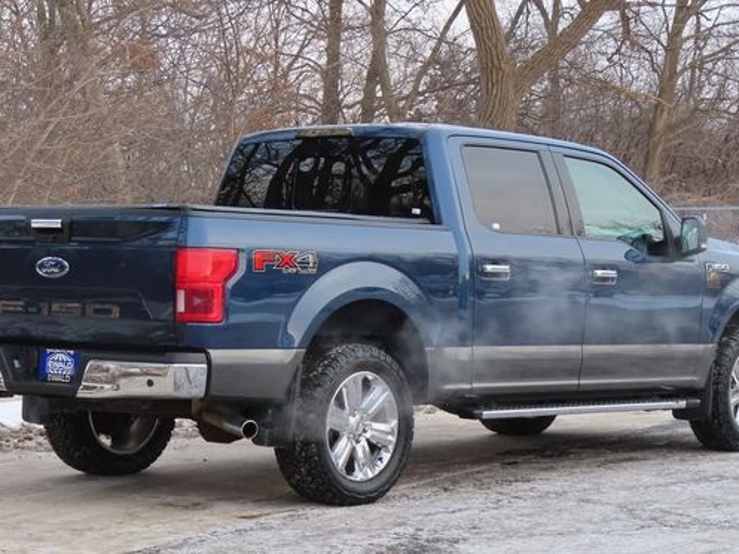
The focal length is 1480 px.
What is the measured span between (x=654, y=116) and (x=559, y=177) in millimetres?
24593

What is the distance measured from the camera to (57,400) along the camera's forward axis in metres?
7.46

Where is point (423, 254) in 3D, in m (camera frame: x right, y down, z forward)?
(0.28, -0.12, 7.78)

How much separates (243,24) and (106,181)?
5.14 m

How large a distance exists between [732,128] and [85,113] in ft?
70.1

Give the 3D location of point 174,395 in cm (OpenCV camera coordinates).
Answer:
(-88, 54, 674)

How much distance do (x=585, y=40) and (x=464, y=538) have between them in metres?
23.9

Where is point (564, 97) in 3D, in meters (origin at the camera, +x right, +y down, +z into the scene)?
(3.89, -3.59, 29.58)

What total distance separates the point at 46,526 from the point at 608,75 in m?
25.0

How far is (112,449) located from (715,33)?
2506 cm

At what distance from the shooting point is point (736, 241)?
24.0 meters

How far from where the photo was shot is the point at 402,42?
25.8 meters

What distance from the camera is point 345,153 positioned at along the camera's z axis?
852cm

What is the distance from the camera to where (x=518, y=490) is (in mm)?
7970

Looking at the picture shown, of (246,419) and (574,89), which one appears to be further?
(574,89)

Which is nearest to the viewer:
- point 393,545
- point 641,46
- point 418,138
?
point 393,545

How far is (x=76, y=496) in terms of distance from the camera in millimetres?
7817

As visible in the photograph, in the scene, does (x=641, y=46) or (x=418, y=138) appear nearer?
(x=418, y=138)

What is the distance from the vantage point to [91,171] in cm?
1499

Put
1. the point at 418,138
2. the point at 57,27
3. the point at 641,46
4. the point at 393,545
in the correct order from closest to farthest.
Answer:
1. the point at 393,545
2. the point at 418,138
3. the point at 57,27
4. the point at 641,46

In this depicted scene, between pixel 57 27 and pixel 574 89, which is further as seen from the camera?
pixel 574 89

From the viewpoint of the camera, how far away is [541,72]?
2190 cm

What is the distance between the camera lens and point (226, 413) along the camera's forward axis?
23.3ft
